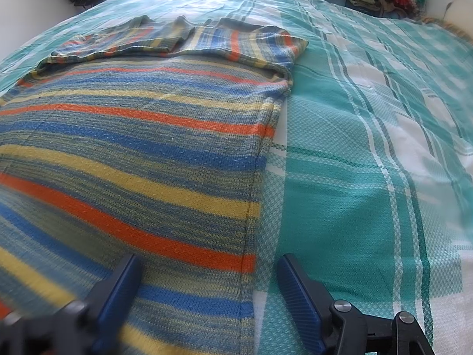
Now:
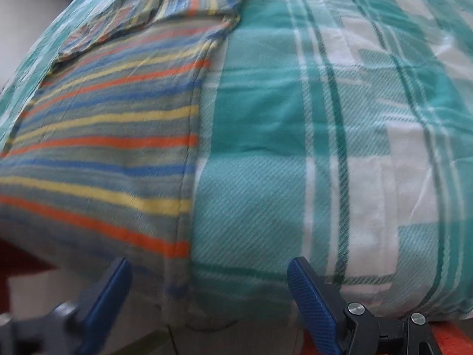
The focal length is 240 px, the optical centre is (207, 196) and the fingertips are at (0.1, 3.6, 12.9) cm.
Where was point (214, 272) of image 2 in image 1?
out of view
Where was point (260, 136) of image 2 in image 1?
[345, 271]
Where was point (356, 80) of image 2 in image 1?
[431, 197]
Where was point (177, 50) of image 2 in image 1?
[218, 97]
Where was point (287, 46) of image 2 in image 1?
[359, 135]
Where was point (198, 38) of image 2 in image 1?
[249, 91]
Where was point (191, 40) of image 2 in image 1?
[238, 90]
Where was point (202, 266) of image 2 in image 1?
out of view
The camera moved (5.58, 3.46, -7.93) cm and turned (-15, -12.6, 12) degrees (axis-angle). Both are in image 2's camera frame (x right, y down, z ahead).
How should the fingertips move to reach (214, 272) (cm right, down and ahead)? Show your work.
Same point in image 1: out of view, so can't triangulate
Depth ≈ 14.3 cm
Right of the camera ≈ 0.5 cm
Down from the camera ≈ 4.7 cm
Offset = (right, down, depth) − fingertips = (0.5, 4.7, 14.3) − (0.1, 3.6, 12.9) = (0.4, 1.1, 1.4) cm
If I closed now, would that point be between the fingertips? maybe
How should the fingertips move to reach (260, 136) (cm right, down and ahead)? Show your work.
Same point in image 1: (345, 271)
Lens distortion: too large to triangulate
Depth ≈ 15.8 cm
Right of the camera ≈ 3.6 cm
Down from the camera ≈ -4.1 cm
Offset = (right, down, depth) − fingertips = (3.6, -4.1, 15.8) − (0.1, 3.6, 12.9) = (3.5, -7.7, 2.9) cm
If I closed now, would that point be between the fingertips? no
